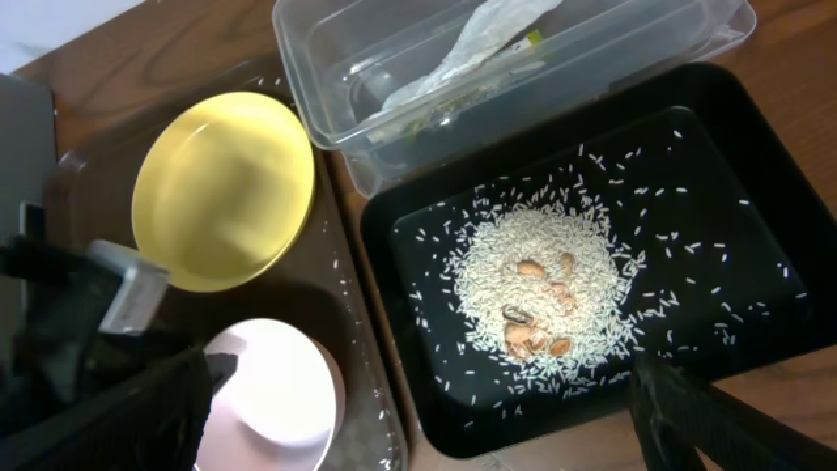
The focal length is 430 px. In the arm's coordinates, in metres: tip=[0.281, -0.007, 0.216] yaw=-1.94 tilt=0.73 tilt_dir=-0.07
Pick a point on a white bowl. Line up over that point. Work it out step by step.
White bowl: at (275, 420)
Going straight down, the gripper lands at: (494, 361)
Gap right in the picture ~ -0.170 m
Gap up in the picture ~ -0.048 m
Picture right, in the arm's axes = (cos(yaw), sin(yaw)) = (cos(-1.94), sin(-1.94)) = (-0.361, -0.933)
Picture up, in the arm's axes = (-sin(yaw), cos(yaw)) = (0.933, -0.361)
Move = gap right * picture right + gap up * picture up = -0.170 * (-0.361, -0.933) + (-0.048) * (0.933, -0.361) = (0.017, 0.176) m
Goal = tip + move = (0.281, -0.007) + (0.017, 0.176) = (0.298, 0.169) m
Distance to move = sqrt(0.017**2 + 0.176**2) = 0.177 m
Lined up before the move (within 0.02 m)? 0.177 >= 0.02, so no
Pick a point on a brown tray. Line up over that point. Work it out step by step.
Brown tray: at (306, 293)
Going straight down, the gripper lands at: (494, 361)
Gap right in the picture ~ -0.149 m
Gap up in the picture ~ 0.051 m
Picture right, in the arm's axes = (cos(yaw), sin(yaw)) = (cos(-1.94), sin(-1.94)) = (-0.361, -0.933)
Picture up, in the arm's axes = (-sin(yaw), cos(yaw)) = (0.933, -0.361)
Move = gap right * picture right + gap up * picture up = -0.149 * (-0.361, -0.933) + 0.051 * (0.933, -0.361) = (0.101, 0.121) m
Goal = tip + move = (0.281, -0.007) + (0.101, 0.121) = (0.382, 0.114) m
Distance to move = sqrt(0.101**2 + 0.121**2) = 0.158 m
Lined up before the move (within 0.02 m)? 0.158 >= 0.02, so no
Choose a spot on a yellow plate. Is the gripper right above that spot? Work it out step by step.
Yellow plate: at (225, 181)
Going straight down, the gripper lands at: (494, 361)
Gap right in the picture ~ -0.238 m
Gap up in the picture ~ 0.156 m
Picture right, in the arm's axes = (cos(yaw), sin(yaw)) = (cos(-1.94), sin(-1.94)) = (-0.361, -0.933)
Picture up, in the arm's axes = (-sin(yaw), cos(yaw)) = (0.933, -0.361)
Move = gap right * picture right + gap up * picture up = -0.238 * (-0.361, -0.933) + 0.156 * (0.933, -0.361) = (0.231, 0.166) m
Goal = tip + move = (0.281, -0.007) + (0.231, 0.166) = (0.512, 0.159) m
Distance to move = sqrt(0.231**2 + 0.166**2) = 0.284 m
Lined up (within 0.02 m)? 0.284 >= 0.02, so no
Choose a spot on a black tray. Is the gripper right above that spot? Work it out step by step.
Black tray: at (727, 162)
Going straight down, the gripper lands at: (494, 361)
Gap right in the picture ~ 0.166 m
Gap up in the picture ~ 0.135 m
Picture right, in the arm's axes = (cos(yaw), sin(yaw)) = (cos(-1.94), sin(-1.94)) = (-0.361, -0.933)
Picture up, in the arm's axes = (-sin(yaw), cos(yaw)) = (0.933, -0.361)
Move = gap right * picture right + gap up * picture up = 0.166 * (-0.361, -0.933) + 0.135 * (0.933, -0.361) = (0.066, -0.204) m
Goal = tip + move = (0.281, -0.007) + (0.066, -0.204) = (0.347, -0.211) m
Distance to move = sqrt(0.066**2 + (-0.204)**2) = 0.214 m
Lined up (within 0.02 m)? 0.214 >= 0.02, so no
